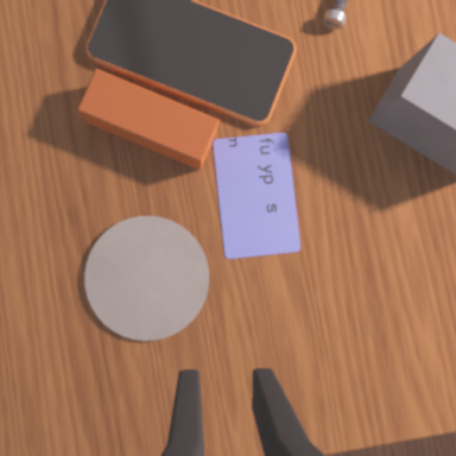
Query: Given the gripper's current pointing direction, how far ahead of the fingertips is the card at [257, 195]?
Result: Only counting the approach direction, the card at [257, 195] is forward of the fingertip plane by 22.3 cm.
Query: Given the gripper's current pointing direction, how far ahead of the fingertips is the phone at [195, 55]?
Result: Only counting the approach direction, the phone at [195, 55] is forward of the fingertip plane by 23.8 cm.
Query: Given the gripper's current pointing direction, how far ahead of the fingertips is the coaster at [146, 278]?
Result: Only counting the approach direction, the coaster at [146, 278] is forward of the fingertip plane by 20.7 cm.
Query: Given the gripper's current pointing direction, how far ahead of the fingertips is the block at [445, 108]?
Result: Only counting the approach direction, the block at [445, 108] is forward of the fingertip plane by 18.2 cm.
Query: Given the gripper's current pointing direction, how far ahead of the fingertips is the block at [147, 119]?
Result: Only counting the approach direction, the block at [147, 119] is forward of the fingertip plane by 20.7 cm.
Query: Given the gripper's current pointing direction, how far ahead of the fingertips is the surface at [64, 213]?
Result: Only counting the approach direction, the surface at [64, 213] is forward of the fingertip plane by 22.1 cm.
